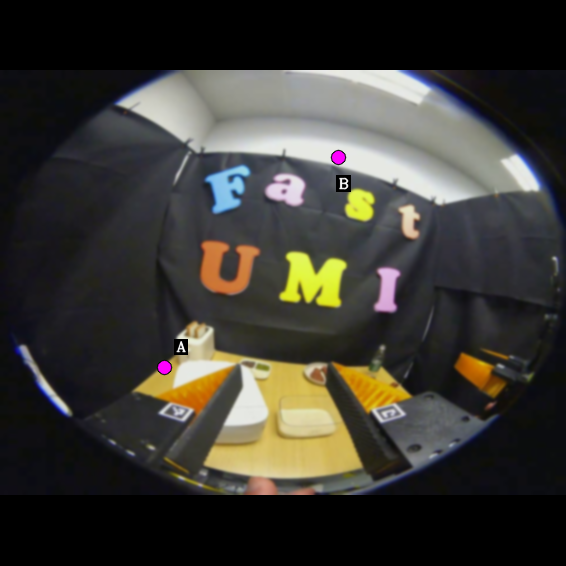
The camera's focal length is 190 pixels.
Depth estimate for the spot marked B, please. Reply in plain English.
I'd say 37.1 inches.
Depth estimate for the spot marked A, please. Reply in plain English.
Roughly 23.4 inches.
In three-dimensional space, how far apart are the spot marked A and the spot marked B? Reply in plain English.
They're about 63.9 inches apart.
